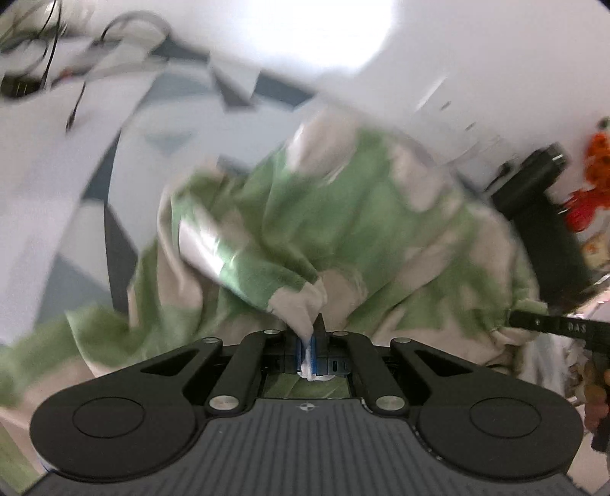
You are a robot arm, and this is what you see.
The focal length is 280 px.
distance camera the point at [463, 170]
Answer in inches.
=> About 23.5 inches from the camera.
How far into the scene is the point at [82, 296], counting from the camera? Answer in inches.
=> About 5.5 inches.
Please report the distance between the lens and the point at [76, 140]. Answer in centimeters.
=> About 19.6 centimeters from the camera.
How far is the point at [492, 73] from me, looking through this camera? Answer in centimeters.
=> That's 39.4 centimeters.
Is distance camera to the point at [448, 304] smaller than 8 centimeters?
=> no
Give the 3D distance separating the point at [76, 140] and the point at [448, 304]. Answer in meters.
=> About 0.358 meters, straight-line.
